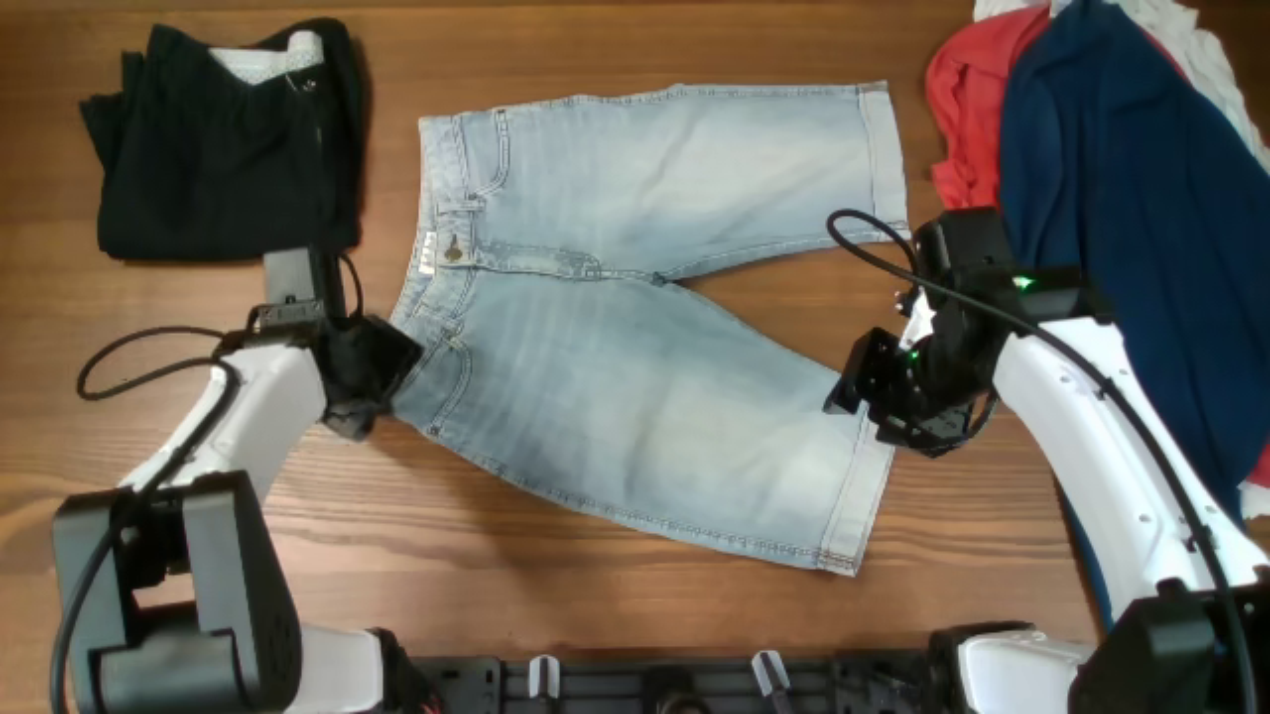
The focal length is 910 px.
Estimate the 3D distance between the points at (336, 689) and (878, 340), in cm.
47.7
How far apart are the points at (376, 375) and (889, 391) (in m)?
0.437
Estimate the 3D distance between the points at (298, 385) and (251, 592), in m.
0.194
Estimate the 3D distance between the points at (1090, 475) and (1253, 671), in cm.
11.9
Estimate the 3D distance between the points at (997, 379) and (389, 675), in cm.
49.2
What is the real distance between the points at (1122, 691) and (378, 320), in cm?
66.3
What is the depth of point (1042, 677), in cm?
56.1
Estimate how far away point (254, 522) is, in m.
0.458
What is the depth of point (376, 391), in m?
0.807
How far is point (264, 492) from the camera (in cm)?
52.7
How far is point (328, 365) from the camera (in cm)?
65.3
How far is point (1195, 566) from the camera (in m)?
0.425
